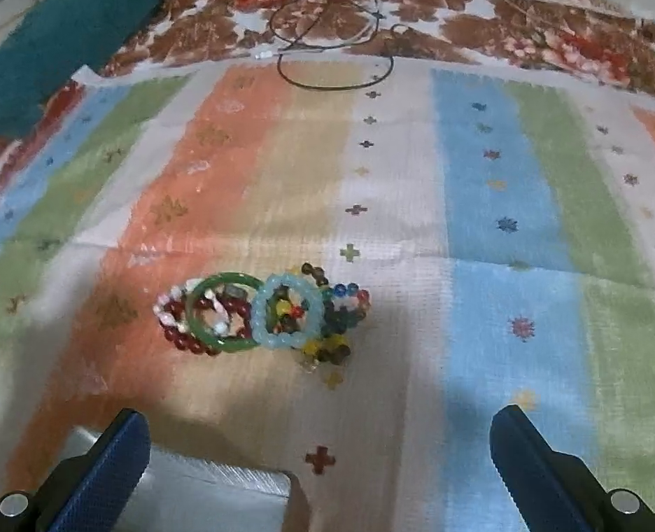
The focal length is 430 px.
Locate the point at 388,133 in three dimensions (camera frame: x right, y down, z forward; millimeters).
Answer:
(70, -154, 481)

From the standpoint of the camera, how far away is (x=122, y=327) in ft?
1.070

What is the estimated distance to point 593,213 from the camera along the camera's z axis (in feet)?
1.259

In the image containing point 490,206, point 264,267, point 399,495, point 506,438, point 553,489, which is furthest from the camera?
point 490,206

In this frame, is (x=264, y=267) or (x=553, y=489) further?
(x=264, y=267)

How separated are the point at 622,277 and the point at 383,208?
236mm

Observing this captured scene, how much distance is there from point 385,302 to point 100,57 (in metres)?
0.784

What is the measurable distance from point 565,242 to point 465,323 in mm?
143

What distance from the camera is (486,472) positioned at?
0.235 metres

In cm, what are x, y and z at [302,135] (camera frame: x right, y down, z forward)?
(-2.9, -15.3, 48.7)

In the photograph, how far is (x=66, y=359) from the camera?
30.4 centimetres

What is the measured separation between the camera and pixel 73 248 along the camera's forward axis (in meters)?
0.393

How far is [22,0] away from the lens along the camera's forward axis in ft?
2.608

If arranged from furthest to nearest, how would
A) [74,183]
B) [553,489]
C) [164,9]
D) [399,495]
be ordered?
1. [164,9]
2. [74,183]
3. [399,495]
4. [553,489]

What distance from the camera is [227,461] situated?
257 millimetres

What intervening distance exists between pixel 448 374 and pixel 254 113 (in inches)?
16.13

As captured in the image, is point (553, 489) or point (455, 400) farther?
point (455, 400)

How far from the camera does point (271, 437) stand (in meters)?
0.267

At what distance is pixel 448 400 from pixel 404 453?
48 mm

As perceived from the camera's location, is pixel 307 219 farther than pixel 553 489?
Yes

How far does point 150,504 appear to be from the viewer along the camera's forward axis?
228 millimetres

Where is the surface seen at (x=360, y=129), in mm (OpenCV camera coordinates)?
(38, -162, 491)

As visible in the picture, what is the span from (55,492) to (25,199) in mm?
554
